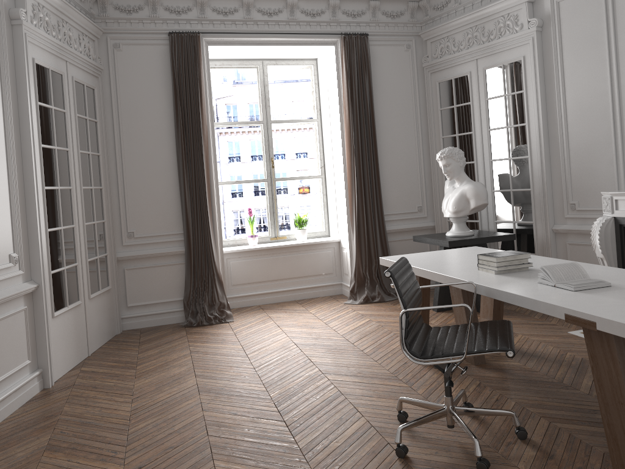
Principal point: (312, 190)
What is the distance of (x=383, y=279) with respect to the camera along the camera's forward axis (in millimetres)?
6329

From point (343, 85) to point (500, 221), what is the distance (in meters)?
2.34

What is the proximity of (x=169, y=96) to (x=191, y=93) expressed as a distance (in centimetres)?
25

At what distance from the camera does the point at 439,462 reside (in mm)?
2585

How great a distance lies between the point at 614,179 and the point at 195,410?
13.1 feet

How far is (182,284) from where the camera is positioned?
5863mm

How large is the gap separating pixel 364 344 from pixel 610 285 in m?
2.27

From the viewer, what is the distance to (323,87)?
22.5ft

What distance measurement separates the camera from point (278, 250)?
6.53 meters

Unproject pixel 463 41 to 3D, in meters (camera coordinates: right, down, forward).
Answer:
(1.70, -1.67, 6.07)

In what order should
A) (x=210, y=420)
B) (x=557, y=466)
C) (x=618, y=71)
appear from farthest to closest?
1. (x=618, y=71)
2. (x=210, y=420)
3. (x=557, y=466)

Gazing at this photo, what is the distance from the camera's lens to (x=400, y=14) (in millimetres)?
6594

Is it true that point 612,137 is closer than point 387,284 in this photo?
Yes

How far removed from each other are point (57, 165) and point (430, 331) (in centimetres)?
328

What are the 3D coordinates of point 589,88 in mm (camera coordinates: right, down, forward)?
(2539, -931, 4937)

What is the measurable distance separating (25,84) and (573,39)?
4727 millimetres

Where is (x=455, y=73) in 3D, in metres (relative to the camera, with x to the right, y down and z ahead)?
(1.64, -1.35, 6.22)

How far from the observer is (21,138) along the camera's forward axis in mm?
4026

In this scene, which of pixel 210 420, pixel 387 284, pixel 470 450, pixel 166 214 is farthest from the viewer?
pixel 387 284

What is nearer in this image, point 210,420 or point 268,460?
point 268,460

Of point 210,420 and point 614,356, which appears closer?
point 614,356

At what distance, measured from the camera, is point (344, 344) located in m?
4.60

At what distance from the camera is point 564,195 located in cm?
521
